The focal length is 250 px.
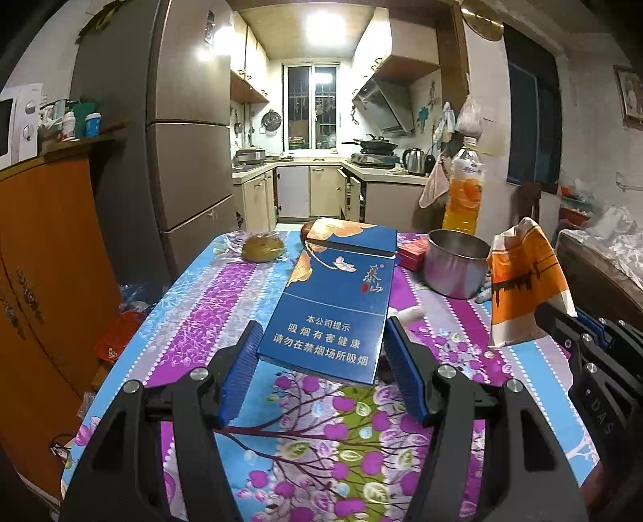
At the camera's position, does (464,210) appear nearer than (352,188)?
Yes

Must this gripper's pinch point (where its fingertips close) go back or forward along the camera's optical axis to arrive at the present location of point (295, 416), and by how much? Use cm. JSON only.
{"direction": "forward", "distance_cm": 9.4}

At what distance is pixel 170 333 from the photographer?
12.52 inches

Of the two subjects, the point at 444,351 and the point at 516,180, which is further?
the point at 516,180

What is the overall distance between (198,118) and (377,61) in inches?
58.56

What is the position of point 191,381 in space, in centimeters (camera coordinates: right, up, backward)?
(-4.3, -3.7, -6.5)

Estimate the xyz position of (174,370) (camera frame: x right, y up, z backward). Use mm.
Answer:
(-197, -137, -260)

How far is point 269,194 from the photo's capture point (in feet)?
7.728

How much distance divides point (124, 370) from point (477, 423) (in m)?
0.456

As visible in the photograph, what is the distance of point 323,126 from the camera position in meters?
3.095

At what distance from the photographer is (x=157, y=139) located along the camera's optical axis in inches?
20.60

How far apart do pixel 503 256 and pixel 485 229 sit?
156.1cm

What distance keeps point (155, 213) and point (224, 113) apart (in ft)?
1.992

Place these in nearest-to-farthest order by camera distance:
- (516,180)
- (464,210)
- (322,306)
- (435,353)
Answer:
(322,306), (435,353), (464,210), (516,180)

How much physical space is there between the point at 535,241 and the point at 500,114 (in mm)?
1606

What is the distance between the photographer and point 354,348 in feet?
0.350

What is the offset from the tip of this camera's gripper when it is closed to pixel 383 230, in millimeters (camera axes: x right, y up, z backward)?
(38, 57, -24)

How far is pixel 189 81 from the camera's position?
0.575 m

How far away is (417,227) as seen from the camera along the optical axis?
5.453 feet

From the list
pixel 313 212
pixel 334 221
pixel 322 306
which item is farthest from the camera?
pixel 313 212

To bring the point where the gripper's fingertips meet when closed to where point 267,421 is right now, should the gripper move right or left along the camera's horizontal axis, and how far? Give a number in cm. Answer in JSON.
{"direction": "left", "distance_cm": 5.9}

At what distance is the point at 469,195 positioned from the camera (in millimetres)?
479

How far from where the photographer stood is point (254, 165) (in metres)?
2.533

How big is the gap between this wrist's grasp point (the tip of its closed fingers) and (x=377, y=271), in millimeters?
44

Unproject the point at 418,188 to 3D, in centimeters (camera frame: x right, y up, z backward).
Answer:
(64.0, 52.1, -152.4)

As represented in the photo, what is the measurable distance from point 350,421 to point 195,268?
45.7 cm

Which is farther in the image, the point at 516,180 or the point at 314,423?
the point at 516,180
